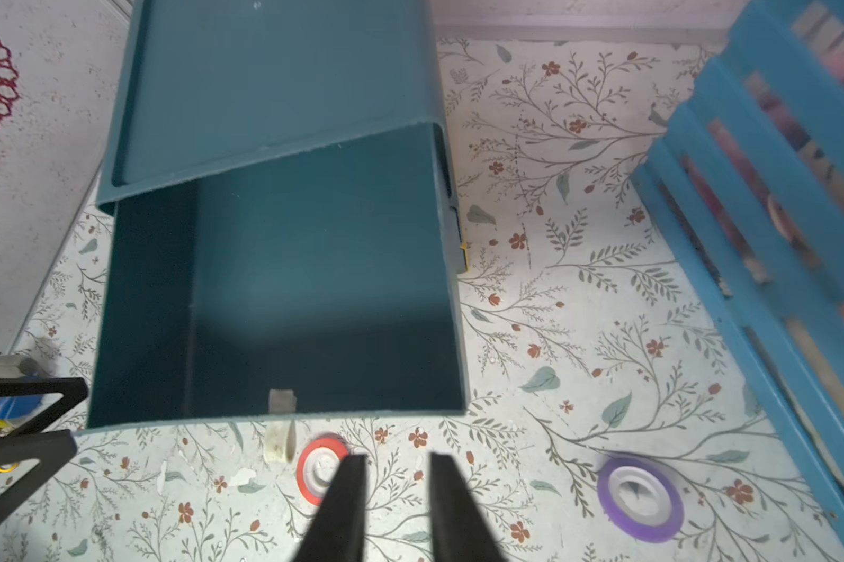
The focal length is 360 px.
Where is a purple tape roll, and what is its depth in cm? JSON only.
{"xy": [652, 524], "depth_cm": 27.3}
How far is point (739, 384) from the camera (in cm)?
28.2
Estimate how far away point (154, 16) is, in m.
0.227
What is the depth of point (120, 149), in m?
0.197
